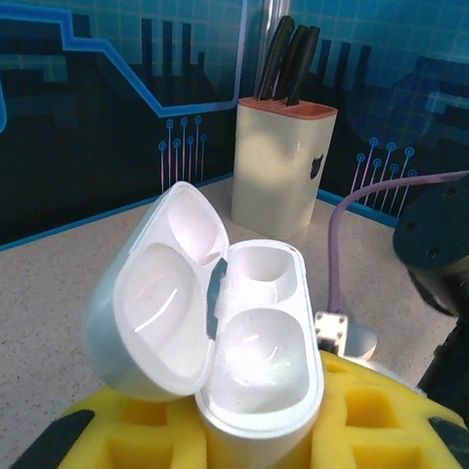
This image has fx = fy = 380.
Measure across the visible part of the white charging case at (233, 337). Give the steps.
Actual size ~ 3.9 cm
Opposite edges: (114, 260), (322, 395)
Size in pixels = sqrt((322 - 114)**2 + (395 - 260)**2) = 248 px
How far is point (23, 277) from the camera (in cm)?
46.8
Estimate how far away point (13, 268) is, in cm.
48.0
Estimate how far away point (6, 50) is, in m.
0.462
